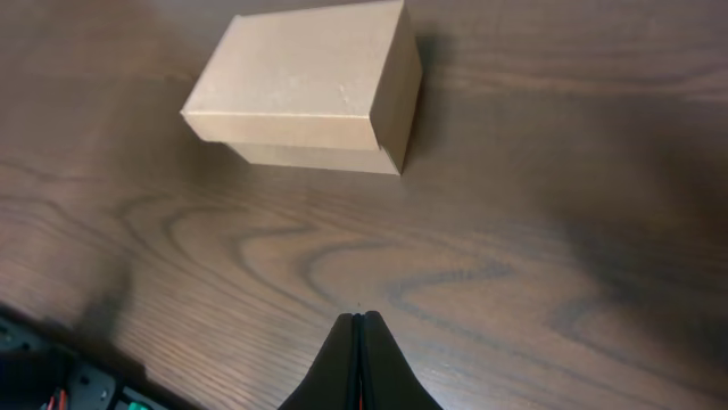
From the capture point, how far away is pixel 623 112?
1.093 ft

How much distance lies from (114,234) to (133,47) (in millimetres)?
360

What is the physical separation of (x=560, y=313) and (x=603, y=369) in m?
0.046

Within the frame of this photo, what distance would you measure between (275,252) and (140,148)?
29.9 cm

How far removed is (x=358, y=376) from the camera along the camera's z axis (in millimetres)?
75

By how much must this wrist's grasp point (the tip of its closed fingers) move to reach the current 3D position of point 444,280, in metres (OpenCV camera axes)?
(0.075, 0.035, 0.236)

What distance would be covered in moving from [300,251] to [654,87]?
36.9 centimetres

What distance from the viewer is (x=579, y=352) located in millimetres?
279

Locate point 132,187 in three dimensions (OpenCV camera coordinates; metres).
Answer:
(-0.318, -0.022, 0.510)

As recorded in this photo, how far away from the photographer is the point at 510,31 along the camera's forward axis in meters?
0.404

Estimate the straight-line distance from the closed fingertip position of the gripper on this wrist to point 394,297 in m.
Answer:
0.252

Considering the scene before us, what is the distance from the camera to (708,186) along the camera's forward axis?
0.292 metres

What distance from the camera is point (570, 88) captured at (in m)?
0.357

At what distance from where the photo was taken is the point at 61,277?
490 mm

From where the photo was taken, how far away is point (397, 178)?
383 mm

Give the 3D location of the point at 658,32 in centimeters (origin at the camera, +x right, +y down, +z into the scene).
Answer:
(28.5, -16.3, 35.0)

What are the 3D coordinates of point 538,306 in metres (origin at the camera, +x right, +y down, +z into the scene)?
(0.145, 0.085, 0.300)

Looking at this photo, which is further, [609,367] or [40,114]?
[40,114]

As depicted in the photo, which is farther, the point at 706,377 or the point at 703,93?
the point at 703,93

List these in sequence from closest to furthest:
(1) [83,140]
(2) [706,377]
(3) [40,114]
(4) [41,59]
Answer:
(2) [706,377] < (1) [83,140] < (3) [40,114] < (4) [41,59]

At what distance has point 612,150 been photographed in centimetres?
32.4

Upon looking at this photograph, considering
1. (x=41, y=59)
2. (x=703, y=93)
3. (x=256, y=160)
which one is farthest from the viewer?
(x=41, y=59)

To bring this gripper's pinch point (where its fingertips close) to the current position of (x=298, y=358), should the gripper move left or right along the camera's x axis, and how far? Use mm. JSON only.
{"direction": "left", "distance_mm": 58}

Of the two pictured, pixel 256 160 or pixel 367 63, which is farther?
pixel 256 160

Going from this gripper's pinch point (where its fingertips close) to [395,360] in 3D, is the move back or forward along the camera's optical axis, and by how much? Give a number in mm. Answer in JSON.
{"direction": "back", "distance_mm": 26}

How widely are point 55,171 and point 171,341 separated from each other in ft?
1.289

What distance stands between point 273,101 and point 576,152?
276 mm
